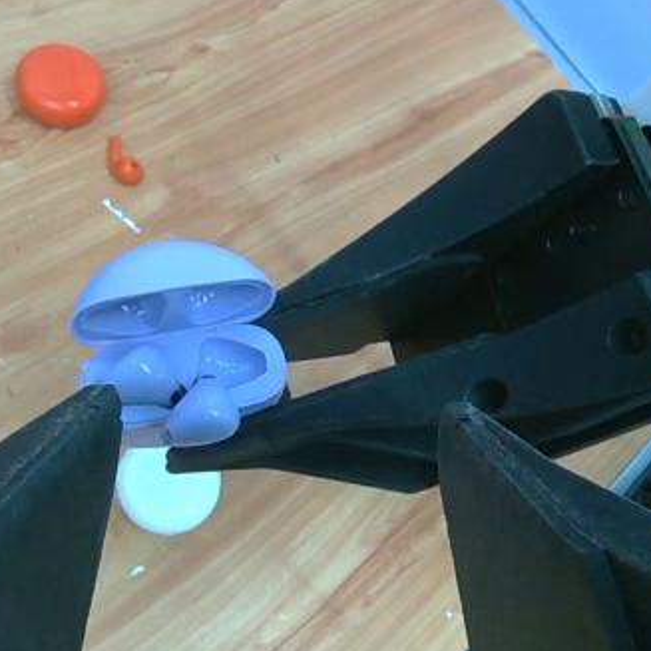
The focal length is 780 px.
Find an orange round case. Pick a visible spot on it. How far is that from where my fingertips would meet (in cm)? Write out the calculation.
Where the fingertips would meet: pixel (273, 414), depth ≈ 14.9 cm
Orange round case: pixel (58, 84), depth ≈ 42.3 cm
Forward = object depth - fingertip depth = 42.3 - 14.9 = 27.4 cm
Right of the fingertips ≈ -11.8 cm
Down from the fingertips ≈ -14.6 cm
Total distance = √(forward² + right² + down²) = √(27.4² + (-11.8)² + (-14.6)²) = 33.2 cm
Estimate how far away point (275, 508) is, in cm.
39.4
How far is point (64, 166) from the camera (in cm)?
42.7
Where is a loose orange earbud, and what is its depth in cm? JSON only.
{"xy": [124, 162], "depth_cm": 43.0}
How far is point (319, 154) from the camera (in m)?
0.49
